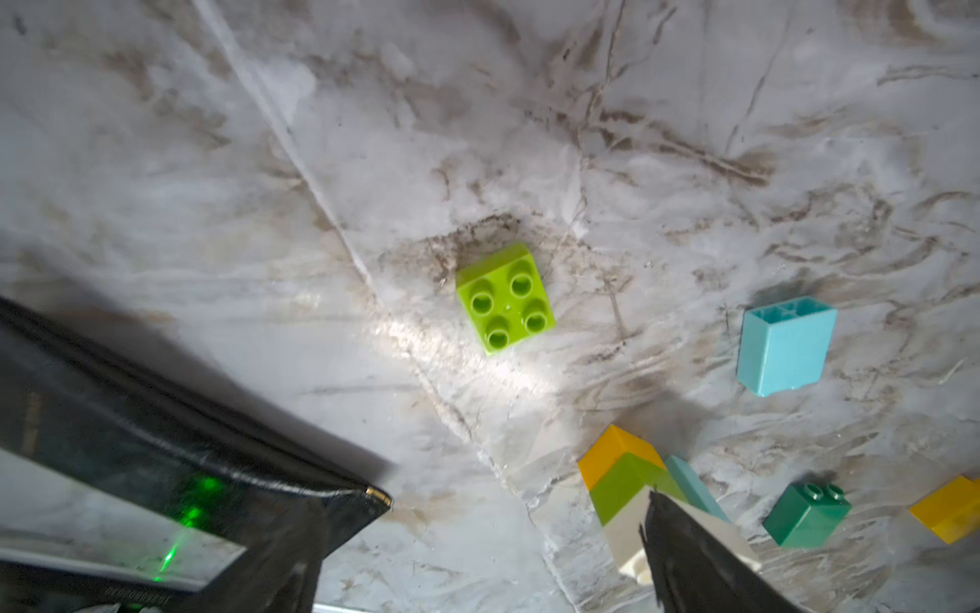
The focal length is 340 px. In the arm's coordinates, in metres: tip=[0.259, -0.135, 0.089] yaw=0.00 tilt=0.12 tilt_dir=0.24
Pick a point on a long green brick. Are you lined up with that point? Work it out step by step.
Long green brick: pixel (634, 473)
Spot straight below the gripper: (465, 357)
Offset right in the image ~ 0.078 m
Offset up in the image ~ -0.048 m
Image right, in the arm's axes = (cos(yaw), sin(yaw)) = (cos(0.00), sin(0.00)) = (1.000, 0.000)
Image up, in the arm's axes = (-sin(yaw), cos(yaw)) = (0.000, 1.000)
Move = offset right * image right + offset up * image up = 0.078 * (1.000, 0.000) + (-0.048) * (0.000, 1.000) = (0.078, -0.048) m
New position = tip + move = (0.259, -0.135) + (0.078, -0.048) = (0.337, -0.183) m
Distance to move = sqrt(0.078**2 + (-0.048)**2) = 0.092 m
Lined up (within 0.02 m)? 0.092 >= 0.02, so no
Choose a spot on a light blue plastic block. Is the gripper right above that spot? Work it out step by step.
Light blue plastic block: pixel (787, 330)
Spot straight below the gripper: (465, 357)
Offset right in the image ~ 0.146 m
Offset up in the image ~ 0.014 m
Image right, in the arm's axes = (cos(yaw), sin(yaw)) = (cos(0.00), sin(0.00)) = (1.000, 0.000)
Image up, in the arm's axes = (-sin(yaw), cos(yaw)) = (0.000, 1.000)
Move = offset right * image right + offset up * image up = 0.146 * (1.000, 0.000) + 0.014 * (0.000, 1.000) = (0.146, 0.014) m
New position = tip + move = (0.259, -0.135) + (0.146, 0.014) = (0.405, -0.121) m
Distance to move = sqrt(0.146**2 + 0.014**2) = 0.147 m
Lined up (within 0.02 m)? 0.147 >= 0.02, so no
